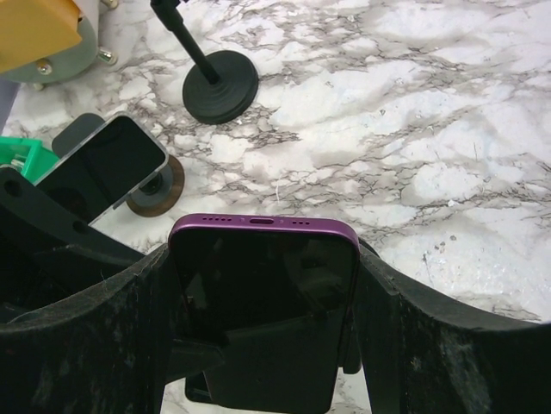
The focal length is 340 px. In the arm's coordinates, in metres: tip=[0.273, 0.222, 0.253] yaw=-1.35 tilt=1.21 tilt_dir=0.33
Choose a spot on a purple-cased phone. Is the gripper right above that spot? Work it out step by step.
Purple-cased phone: at (255, 223)
Going straight down, the gripper lands at: (264, 253)
Gap right in the picture ≈ 0.008 m, ignoring height (the point only appears left of the landing spot because of the viewpoint)
Gap up in the picture ≈ 0.003 m
Picture right, in the arm's axes = (cos(yaw), sin(yaw)) = (cos(-1.35), sin(-1.35)) = (0.219, -0.976)
Picture up, in the arm's axes = (-sin(yaw), cos(yaw)) = (0.976, 0.219)
Move = gap right × picture right + gap up × picture up = 0.008 × (0.219, -0.976) + 0.003 × (0.976, 0.219) = (0.005, -0.007) m
New position = tip + move = (0.273, 0.222) + (0.005, -0.007) = (0.278, 0.215) m
Distance to move = √(0.005² + (-0.007)²) = 0.009 m
Lined up (within 0.02 m)? 0.009 < 0.02, so yes
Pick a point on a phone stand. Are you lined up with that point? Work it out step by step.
Phone stand: at (220, 85)
Going straight down, the gripper lands at: (264, 253)
Gap right in the picture ≈ -0.137 m
Gap up in the picture ≈ 0.278 m
Picture right, in the arm's axes = (cos(yaw), sin(yaw)) = (cos(-1.35), sin(-1.35)) = (0.219, -0.976)
Picture up, in the arm's axes = (-sin(yaw), cos(yaw)) = (0.976, 0.219)
Move = gap right × picture right + gap up × picture up = -0.137 × (0.219, -0.976) + 0.278 × (0.976, 0.219) = (0.241, 0.195) m
New position = tip + move = (0.273, 0.222) + (0.241, 0.195) = (0.514, 0.417) m
Distance to move = √(0.241² + 0.195²) = 0.310 m
Lined up (within 0.02 m)? 0.310 ≥ 0.02, so no
